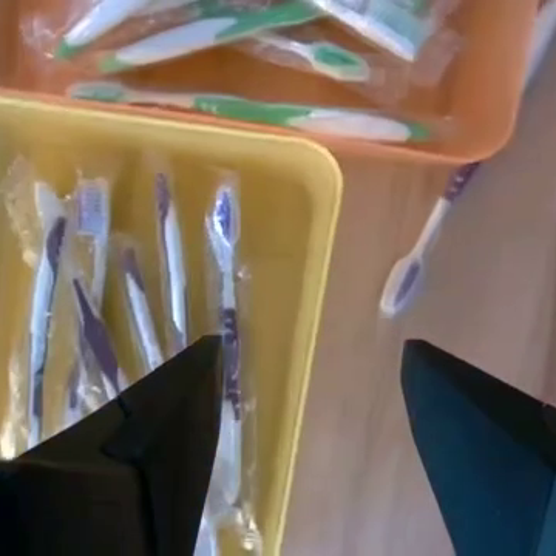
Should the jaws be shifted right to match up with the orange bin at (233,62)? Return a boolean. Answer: false
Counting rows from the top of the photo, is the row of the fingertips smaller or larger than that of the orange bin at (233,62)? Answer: larger
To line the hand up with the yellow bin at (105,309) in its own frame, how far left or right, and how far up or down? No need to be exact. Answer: left 4 in, then down 2 in
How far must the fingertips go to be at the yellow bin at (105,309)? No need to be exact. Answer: approx. 7 in
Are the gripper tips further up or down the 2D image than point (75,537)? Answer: up
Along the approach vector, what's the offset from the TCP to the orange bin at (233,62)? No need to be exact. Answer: approx. 7 in
